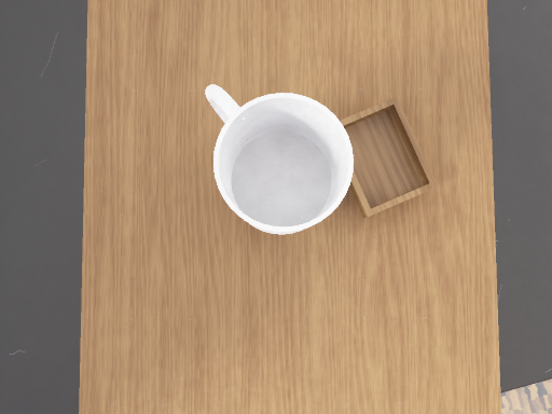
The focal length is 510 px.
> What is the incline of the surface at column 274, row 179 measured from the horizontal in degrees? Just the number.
0
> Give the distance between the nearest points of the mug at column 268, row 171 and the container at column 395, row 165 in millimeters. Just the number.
5
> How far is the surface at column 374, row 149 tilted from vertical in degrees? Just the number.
90
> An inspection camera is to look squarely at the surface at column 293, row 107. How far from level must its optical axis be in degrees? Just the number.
0
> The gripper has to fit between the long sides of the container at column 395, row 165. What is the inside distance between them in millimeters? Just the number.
51
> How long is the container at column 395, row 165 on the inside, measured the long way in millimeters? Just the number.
69
